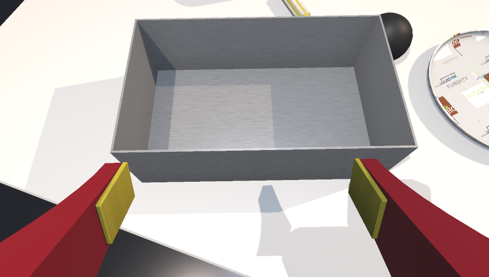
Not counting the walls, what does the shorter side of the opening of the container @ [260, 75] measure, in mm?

142

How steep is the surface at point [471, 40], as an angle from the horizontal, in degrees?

27

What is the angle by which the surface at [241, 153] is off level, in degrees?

90

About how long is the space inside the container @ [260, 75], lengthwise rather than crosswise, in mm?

244

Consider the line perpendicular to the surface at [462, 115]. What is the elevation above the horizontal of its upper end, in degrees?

90

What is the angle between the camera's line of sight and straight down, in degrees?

25

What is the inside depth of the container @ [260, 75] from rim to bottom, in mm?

80

